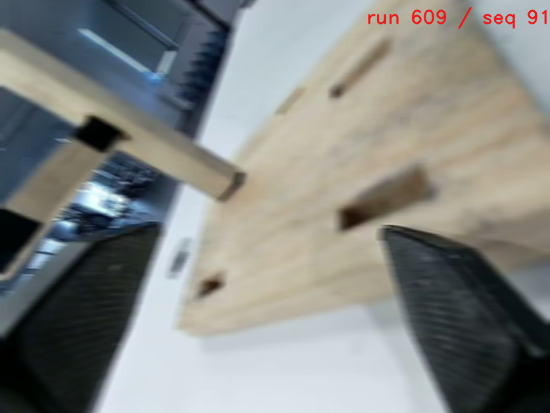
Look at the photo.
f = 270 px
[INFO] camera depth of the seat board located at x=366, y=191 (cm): 11.9
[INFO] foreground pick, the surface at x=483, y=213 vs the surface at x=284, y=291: surface at x=483, y=213
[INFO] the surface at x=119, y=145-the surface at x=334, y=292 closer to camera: surface at x=334, y=292
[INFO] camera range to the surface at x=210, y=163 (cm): 23.6
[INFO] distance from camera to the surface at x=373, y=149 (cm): 12.7
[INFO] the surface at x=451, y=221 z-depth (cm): 8.7
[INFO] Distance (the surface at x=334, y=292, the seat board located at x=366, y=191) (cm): 4.8
